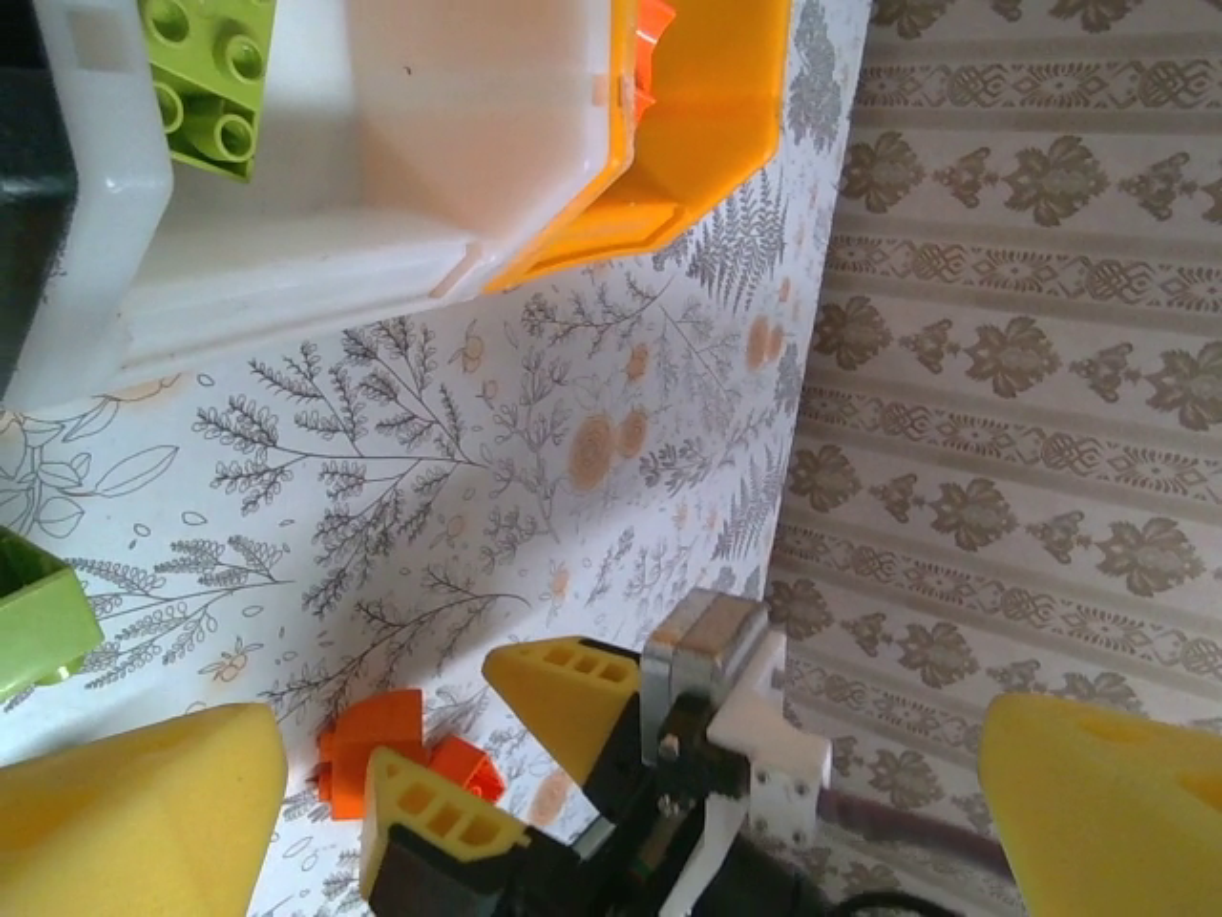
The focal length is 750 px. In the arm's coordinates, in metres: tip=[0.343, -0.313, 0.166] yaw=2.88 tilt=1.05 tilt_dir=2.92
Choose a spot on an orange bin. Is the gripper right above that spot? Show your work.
Orange bin: at (711, 128)
Spot straight below the gripper: (40, 488)
Error right in the picture ≈ 0.217 m
Error up in the picture ≈ 0.070 m
Picture right, in the arm's axes = (cos(yaw), sin(yaw)) = (cos(2.88), sin(2.88)) = (-0.966, 0.259)
Picture up, in the arm's axes = (-sin(yaw), cos(yaw)) = (-0.259, -0.966)
Move = error right × picture right + error up × picture up = 0.217 × (-0.966, 0.259) + 0.070 × (-0.259, -0.966) = (-0.228, -0.011) m
New position = tip + move = (0.343, -0.313) + (-0.228, -0.011) = (0.115, -0.324) m
Length of the move = √((-0.228)² + (-0.011)²) = 0.228 m
Lined up (within 0.02 m)? 0.228 ≥ 0.02, so no
